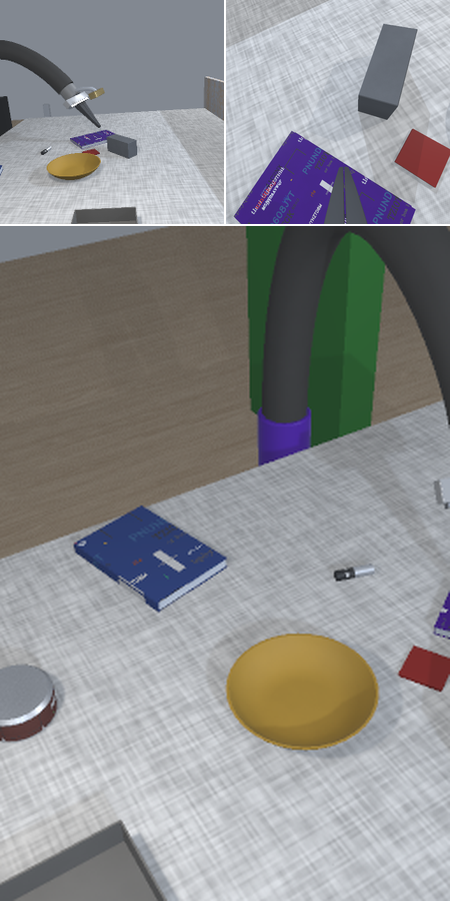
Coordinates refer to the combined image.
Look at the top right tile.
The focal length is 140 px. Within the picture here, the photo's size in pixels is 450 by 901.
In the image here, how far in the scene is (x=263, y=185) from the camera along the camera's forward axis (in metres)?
0.172

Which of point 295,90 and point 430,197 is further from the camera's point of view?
point 295,90

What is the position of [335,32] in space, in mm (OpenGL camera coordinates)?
(-4, 147, -252)

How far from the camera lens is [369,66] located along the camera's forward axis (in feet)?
0.512

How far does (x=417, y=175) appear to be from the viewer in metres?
0.159

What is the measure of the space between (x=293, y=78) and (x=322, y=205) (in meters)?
0.190

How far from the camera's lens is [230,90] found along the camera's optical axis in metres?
0.241

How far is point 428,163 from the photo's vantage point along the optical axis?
161 millimetres

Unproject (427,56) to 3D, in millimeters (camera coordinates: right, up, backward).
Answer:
(143, 89, -212)

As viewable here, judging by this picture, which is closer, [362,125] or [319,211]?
[319,211]

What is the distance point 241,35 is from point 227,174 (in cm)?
26.3

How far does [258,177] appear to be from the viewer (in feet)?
0.614

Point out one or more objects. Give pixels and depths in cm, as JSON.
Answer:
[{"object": "book", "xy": [310, 188], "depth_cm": 16.3}, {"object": "tile", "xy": [423, 157], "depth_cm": 16.4}, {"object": "block", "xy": [387, 71], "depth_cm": 15.1}]

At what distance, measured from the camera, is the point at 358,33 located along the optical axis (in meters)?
0.244

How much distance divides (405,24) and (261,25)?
0.926 ft

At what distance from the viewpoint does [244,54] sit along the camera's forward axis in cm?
26.4

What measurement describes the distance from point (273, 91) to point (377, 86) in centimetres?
17.2
